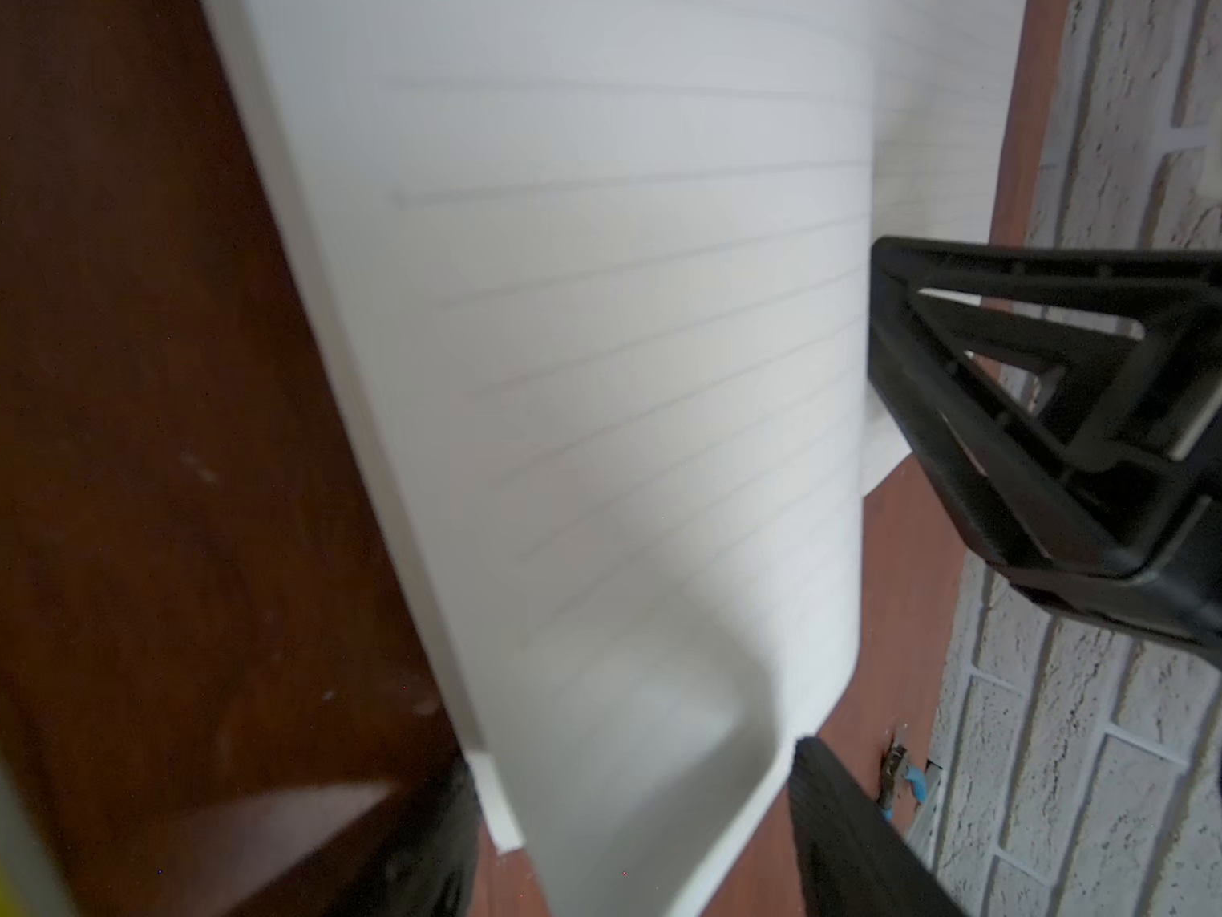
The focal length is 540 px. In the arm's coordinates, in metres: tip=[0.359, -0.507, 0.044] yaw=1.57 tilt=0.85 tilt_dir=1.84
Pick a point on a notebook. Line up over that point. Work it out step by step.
Notebook: at (588, 160)
Going straight down, the gripper lands at: (564, 687)
Gap right in the image ≈ -0.013 m (measured in the arm's xy plane; from this camera angle, the point appears right of the landing spot)
Gap up in the image ≈ 0.087 m
Image right, in the arm's axes = (cos(yaw), sin(yaw)) = (cos(1.57), sin(1.57)) = (0.001, 1.000)
Image up, in the arm's axes = (-sin(yaw), cos(yaw)) = (-1.000, 0.001)
Move = gap right · image right + gap up · image up = -0.013 · (0.001, 1.000) + 0.087 · (-1.000, 0.001) = (-0.087, -0.013) m
Target = tip + move = (0.359, -0.507) + (-0.087, -0.013) = (0.272, -0.520) m
Distance to move = √((-0.087)² + (-0.013)²) = 0.088 m
Lined up to begin with (within 0.02 m)? 0.088 ≥ 0.02, so no
